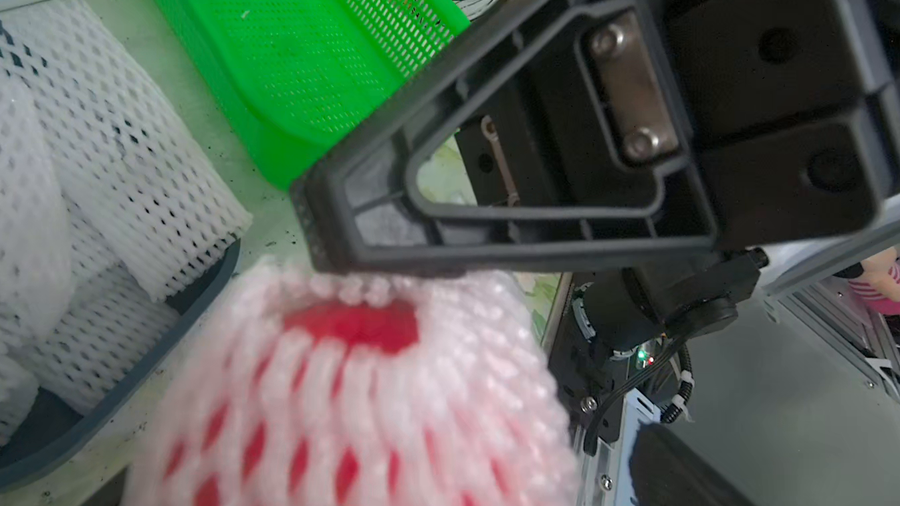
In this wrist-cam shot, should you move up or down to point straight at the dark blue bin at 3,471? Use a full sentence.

For the fingers to point right at the dark blue bin at 3,471, the wrist-cam view says move down.

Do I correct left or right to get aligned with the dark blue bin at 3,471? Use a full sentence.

Relative to my fingers, the dark blue bin at 3,471 is on my left.

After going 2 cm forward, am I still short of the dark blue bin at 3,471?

yep

